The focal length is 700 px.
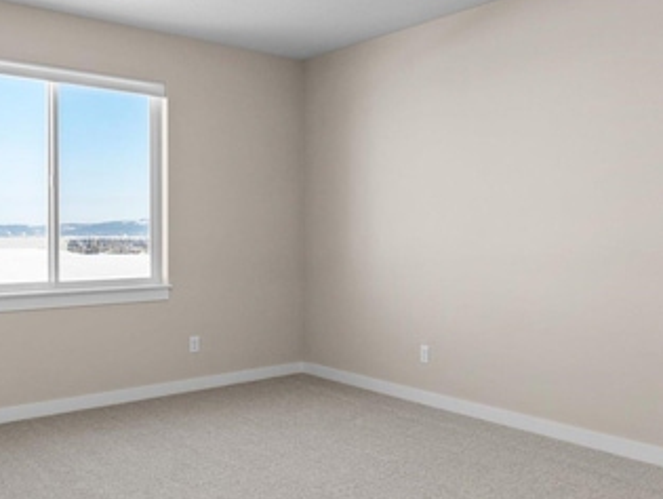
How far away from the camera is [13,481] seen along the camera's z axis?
11.2 feet

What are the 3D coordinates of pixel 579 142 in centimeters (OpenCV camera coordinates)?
(139, -60, 388)

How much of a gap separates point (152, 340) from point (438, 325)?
79.7 inches

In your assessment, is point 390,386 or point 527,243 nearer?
point 527,243

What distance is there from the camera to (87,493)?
3247 mm

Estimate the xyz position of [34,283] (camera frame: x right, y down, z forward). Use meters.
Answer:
(-1.92, 0.22, 4.65)

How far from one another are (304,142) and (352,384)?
2.01m

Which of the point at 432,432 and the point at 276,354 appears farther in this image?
the point at 276,354

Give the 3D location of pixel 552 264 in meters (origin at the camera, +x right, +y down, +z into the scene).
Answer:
(1.28, 0.08, 4.03)

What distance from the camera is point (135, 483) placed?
3.38m

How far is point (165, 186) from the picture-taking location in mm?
5114

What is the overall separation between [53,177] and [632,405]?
3768 millimetres

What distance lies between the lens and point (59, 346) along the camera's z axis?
15.3 ft

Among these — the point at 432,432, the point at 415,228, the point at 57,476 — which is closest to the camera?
the point at 57,476

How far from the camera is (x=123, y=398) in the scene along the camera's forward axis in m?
4.93

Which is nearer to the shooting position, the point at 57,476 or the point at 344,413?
the point at 57,476

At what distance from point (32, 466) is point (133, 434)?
25.6 inches

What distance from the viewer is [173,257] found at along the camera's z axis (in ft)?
17.0

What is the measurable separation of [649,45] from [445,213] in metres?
1.65

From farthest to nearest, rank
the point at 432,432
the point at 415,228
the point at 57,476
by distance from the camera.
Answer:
1. the point at 415,228
2. the point at 432,432
3. the point at 57,476

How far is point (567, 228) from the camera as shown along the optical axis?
395 cm

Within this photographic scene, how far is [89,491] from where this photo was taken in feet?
10.7

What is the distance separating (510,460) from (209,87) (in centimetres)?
339
